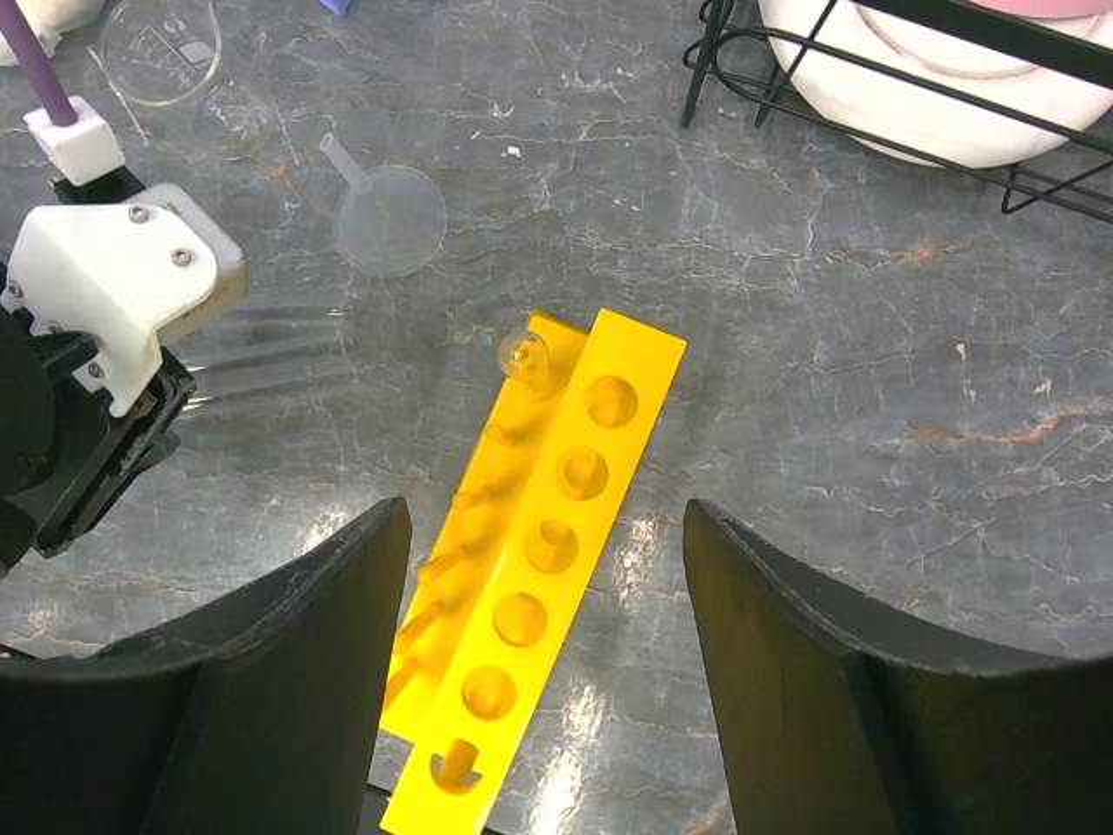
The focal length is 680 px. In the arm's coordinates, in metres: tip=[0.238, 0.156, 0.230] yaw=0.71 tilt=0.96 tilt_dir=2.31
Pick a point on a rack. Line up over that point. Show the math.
Rack: pixel (1030, 42)
Going straight down, the gripper lands at: (562, 498)
Offset right in the picture ≈ 0.157 m
Offset up in the picture ≈ 0.149 m
Picture right, in the arm's axes = (cos(yaw), sin(yaw)) = (cos(0.71), sin(0.71)) = (0.758, 0.652)
Picture up, in the arm's axes = (-sin(yaw), cos(yaw)) = (-0.652, 0.758)
Move = offset right * picture right + offset up * picture up = 0.157 * (0.758, 0.652) + 0.149 * (-0.652, 0.758) = (0.022, 0.215) m
Target = tip + move = (0.238, 0.156) + (0.022, 0.215) = (0.260, 0.371) m
Length of the move = sqrt(0.022^2 + 0.215^2) = 0.216 m
Lined up before moving (within 0.02 m)? 0.216 >= 0.02, so no
